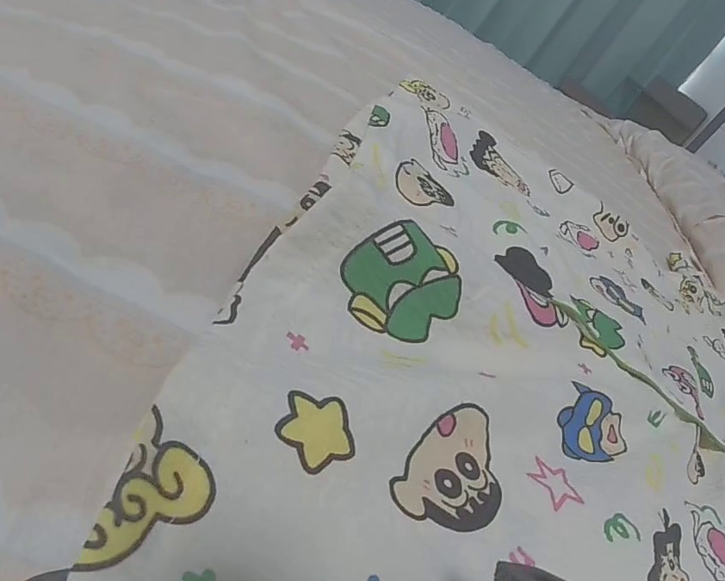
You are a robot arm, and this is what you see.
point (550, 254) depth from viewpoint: 29.2 cm
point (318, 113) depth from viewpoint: 26.2 cm
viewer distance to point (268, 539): 8.6 cm
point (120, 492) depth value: 7.5 cm
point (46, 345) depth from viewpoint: 9.6 cm
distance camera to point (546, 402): 18.1 cm
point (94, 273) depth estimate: 11.8 cm
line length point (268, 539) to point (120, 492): 3.4 cm
